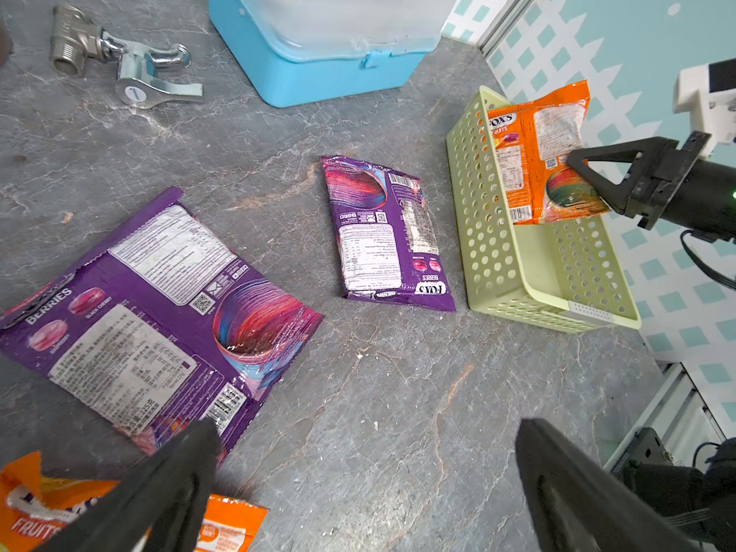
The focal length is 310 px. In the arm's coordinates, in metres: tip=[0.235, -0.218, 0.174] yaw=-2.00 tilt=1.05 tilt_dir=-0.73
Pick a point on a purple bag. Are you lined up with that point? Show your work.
Purple bag: pixel (152, 311)
Spot straight below the gripper: (258, 445)
Gap right in the picture ≈ -0.084 m
Gap up in the picture ≈ 0.071 m
Picture right, in the arm's axes = (cos(yaw), sin(yaw)) = (cos(-2.00), sin(-2.00)) = (-0.416, -0.909)
Picture up, in the arm's axes = (-sin(yaw), cos(yaw)) = (0.909, -0.416)
Move = gap right * picture right + gap up * picture up = -0.084 * (-0.416, -0.909) + 0.071 * (0.909, -0.416) = (0.099, 0.047) m
Goal = tip + move = (0.235, -0.218) + (0.099, 0.047) = (0.334, -0.171) m
Distance to move = sqrt(0.099^2 + 0.047^2) = 0.110 m
Lined up (within 0.02 m)? 0.110 >= 0.02, so no
